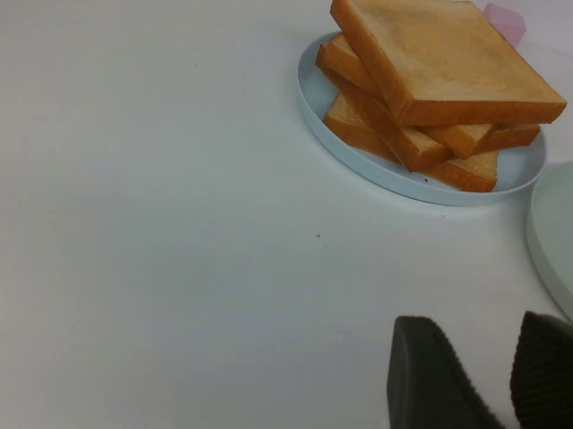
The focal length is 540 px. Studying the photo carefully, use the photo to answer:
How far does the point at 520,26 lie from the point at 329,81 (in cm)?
21.8

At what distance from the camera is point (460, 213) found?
0.341m

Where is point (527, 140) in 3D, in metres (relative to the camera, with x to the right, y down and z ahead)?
(0.162, -0.050, 0.372)

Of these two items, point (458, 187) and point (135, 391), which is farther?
point (458, 187)

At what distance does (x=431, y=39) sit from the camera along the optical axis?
1.128 feet

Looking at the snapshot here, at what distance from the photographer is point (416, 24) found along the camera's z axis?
351mm

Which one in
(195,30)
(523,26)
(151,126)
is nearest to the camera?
(151,126)

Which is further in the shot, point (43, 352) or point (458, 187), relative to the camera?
point (458, 187)

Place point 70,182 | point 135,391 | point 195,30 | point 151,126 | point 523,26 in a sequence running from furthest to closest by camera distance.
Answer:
point 523,26, point 195,30, point 151,126, point 70,182, point 135,391

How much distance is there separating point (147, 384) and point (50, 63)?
222mm

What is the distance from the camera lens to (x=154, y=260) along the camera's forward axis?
0.836ft

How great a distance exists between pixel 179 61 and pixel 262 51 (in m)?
0.070

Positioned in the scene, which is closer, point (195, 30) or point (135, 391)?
point (135, 391)

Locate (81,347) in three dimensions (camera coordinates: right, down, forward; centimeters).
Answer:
(-8.3, 5.4, 21.6)

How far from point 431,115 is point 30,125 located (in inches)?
8.71

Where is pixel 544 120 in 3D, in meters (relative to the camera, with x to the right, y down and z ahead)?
(0.156, -0.057, 0.336)

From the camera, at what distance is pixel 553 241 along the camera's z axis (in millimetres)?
341

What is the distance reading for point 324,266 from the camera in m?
0.281

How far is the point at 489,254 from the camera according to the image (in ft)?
1.057

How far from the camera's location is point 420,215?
0.330 meters

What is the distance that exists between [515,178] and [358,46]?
0.455ft

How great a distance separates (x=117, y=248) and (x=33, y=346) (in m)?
0.059

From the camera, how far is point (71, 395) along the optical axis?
7.96 inches
